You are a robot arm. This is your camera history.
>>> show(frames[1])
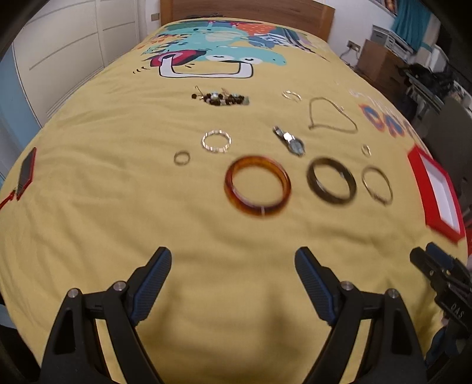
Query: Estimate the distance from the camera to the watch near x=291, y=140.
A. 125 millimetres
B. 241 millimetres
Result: B
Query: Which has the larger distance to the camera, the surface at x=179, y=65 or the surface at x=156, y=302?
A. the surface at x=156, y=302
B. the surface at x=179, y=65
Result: B
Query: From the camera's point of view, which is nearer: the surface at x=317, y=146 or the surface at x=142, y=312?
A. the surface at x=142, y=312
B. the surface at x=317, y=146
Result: A
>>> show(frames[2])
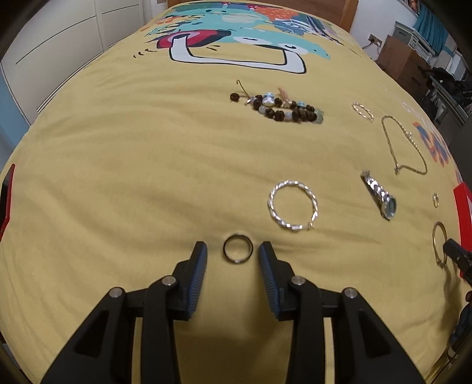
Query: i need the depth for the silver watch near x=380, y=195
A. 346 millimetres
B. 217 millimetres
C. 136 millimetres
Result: C
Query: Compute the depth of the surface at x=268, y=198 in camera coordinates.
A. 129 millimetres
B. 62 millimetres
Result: A
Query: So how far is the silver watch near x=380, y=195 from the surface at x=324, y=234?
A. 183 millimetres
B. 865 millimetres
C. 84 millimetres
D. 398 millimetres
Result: C
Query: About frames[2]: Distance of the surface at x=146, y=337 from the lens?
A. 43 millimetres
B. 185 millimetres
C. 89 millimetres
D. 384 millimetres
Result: A
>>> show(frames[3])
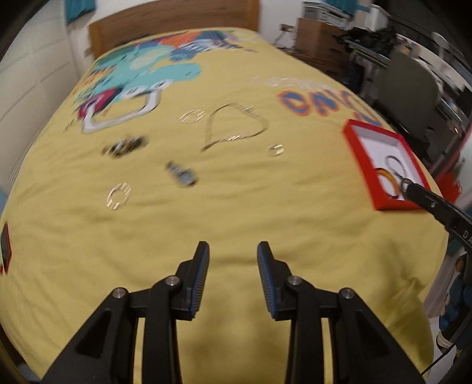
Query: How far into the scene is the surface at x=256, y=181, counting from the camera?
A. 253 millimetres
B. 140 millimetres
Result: A
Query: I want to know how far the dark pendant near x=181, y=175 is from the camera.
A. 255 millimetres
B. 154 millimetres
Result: A
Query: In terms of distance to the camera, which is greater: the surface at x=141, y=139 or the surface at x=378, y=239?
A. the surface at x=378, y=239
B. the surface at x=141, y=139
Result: B
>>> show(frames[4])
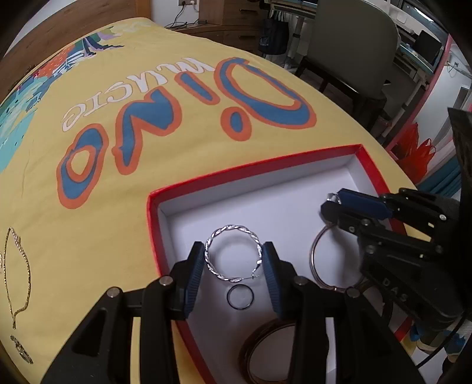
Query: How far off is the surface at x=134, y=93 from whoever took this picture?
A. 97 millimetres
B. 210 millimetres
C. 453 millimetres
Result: B
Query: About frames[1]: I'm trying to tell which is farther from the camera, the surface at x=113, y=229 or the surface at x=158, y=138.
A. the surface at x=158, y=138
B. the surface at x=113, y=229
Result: A
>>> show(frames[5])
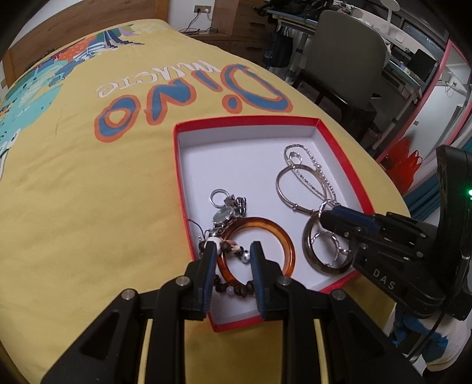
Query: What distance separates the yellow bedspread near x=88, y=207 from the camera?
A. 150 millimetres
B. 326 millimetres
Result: A
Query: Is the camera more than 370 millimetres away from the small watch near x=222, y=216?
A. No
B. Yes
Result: A
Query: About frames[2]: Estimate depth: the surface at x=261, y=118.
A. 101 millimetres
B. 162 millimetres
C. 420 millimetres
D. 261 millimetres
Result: B
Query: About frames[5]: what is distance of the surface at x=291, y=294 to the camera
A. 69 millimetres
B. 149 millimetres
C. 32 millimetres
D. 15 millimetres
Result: A
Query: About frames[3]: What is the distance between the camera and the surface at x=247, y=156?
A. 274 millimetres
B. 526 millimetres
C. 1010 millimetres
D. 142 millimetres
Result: A
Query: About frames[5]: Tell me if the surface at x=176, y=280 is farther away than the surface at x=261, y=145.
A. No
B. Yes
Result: A
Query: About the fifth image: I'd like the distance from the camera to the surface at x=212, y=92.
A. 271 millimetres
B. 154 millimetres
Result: A
